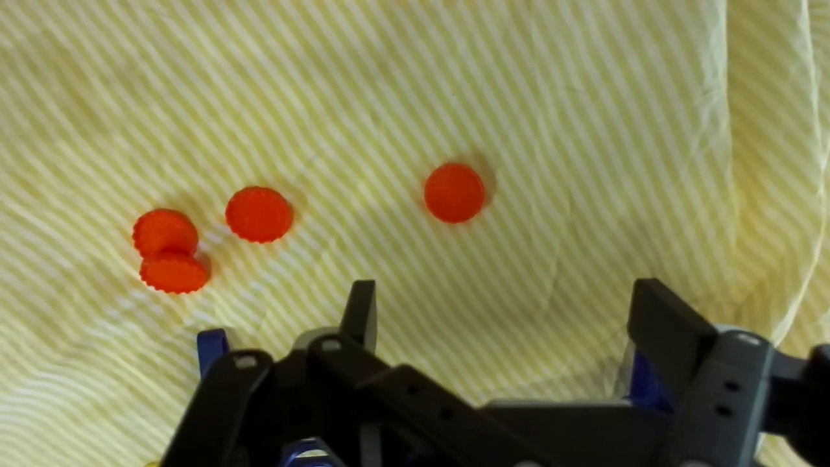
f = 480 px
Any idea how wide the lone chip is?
That'd be about 3.2 centimeters.
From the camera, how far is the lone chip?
About 24.8 centimeters from the camera.
